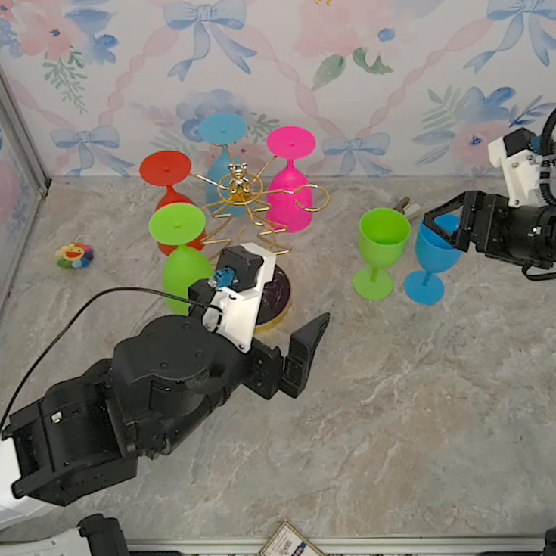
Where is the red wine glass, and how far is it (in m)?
(168, 168), 0.827 m
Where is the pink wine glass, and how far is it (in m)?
(290, 191), 0.813 m
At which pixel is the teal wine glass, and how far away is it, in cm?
(222, 130), 88.1 cm
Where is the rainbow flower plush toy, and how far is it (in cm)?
(72, 255), 108.5 cm
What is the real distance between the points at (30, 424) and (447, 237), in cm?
45.4
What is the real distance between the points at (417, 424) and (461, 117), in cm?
61.8
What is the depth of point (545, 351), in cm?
98.0
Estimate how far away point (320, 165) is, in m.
1.244
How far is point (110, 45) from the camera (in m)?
1.022
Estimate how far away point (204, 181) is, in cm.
82.5
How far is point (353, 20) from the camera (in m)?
0.986
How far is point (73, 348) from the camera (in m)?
0.982
